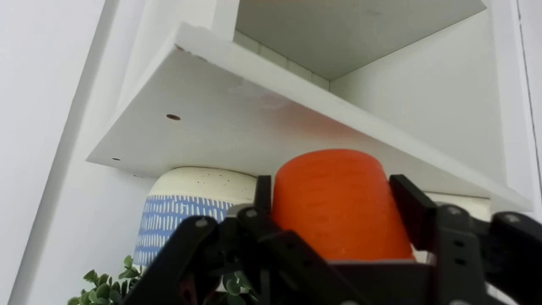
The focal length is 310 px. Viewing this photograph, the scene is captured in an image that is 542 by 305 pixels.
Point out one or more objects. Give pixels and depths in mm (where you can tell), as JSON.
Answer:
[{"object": "orange cup", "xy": [338, 208], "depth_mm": 132}, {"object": "blue-and-cream pot", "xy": [181, 216]}]

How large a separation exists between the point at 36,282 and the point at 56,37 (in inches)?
11.19

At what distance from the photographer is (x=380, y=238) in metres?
0.127

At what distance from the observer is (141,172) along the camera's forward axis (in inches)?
14.86

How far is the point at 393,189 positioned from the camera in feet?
0.519

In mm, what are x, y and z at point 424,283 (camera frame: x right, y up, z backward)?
(42, -36, -86)

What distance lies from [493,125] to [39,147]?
0.529 meters

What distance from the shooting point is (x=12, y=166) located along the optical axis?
335 millimetres

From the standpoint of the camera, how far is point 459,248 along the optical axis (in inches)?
3.60

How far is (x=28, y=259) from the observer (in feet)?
1.081

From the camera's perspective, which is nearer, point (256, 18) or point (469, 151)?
point (469, 151)

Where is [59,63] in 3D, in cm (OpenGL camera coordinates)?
(-26.0, 11.1, -37.9)

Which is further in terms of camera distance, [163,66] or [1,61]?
[1,61]

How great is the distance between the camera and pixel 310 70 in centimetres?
60.3

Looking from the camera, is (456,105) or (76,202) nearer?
(76,202)

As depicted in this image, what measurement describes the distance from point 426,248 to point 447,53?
1.344 ft

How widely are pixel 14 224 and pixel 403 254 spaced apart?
0.383 m

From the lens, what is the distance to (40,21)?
0.377 m
